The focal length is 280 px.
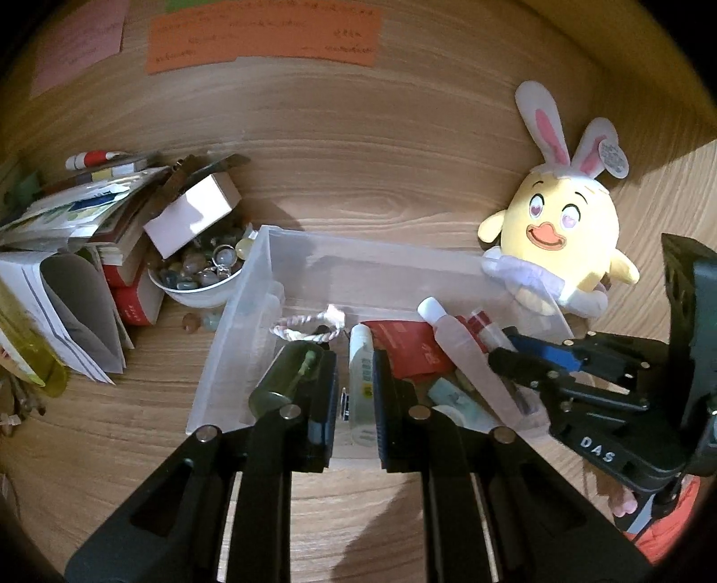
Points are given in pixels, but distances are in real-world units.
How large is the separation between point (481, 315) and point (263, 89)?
253 mm

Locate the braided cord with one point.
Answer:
[305,328]

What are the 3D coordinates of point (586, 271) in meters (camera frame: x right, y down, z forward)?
(0.239, -0.019, 0.215)

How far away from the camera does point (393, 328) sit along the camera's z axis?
21.8 cm

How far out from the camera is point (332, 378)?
98mm

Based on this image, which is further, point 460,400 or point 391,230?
point 391,230

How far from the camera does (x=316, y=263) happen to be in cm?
22.9

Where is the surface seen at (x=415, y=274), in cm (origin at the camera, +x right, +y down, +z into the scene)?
(5.0, -1.4, 23.9)

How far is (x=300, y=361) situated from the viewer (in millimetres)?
161

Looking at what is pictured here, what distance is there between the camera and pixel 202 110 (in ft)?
0.578

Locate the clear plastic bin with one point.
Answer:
(359, 251)

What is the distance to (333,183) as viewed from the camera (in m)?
0.266

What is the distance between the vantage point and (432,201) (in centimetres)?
30.7

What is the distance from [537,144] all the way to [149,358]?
0.472 metres

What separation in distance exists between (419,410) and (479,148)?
0.300m

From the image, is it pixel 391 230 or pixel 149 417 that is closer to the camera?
pixel 149 417

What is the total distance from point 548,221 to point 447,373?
0.629 feet

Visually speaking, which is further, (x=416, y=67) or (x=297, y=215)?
(x=297, y=215)

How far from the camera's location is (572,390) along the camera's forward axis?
102 mm
